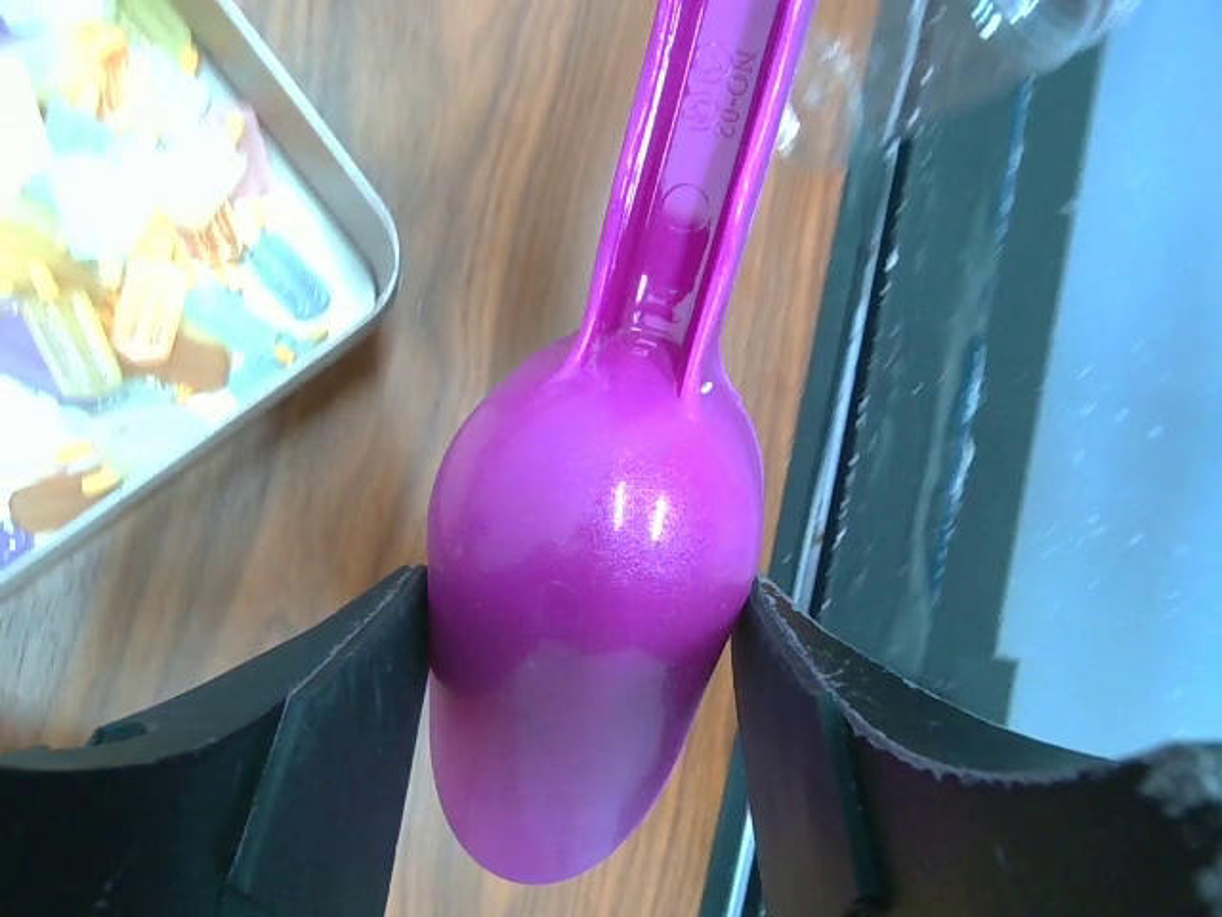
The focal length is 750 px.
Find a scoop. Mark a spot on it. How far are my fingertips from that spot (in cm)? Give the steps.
Where the fingertips would meet: pixel (582, 587), depth ≈ 14.8 cm
Scoop: pixel (610, 488), depth ≈ 10.7 cm
Ahead = object depth − fingertip depth = 10.7 − 14.8 = -4.1 cm
Right of the fingertips ≈ 0.6 cm
Down from the fingertips ≈ -2.1 cm
Total distance = √(ahead² + right² + down²) = √((-4.1)² + 0.6² + (-2.1)²) = 4.6 cm
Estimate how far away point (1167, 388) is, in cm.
42.6
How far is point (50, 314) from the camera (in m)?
0.19
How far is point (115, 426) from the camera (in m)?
0.20
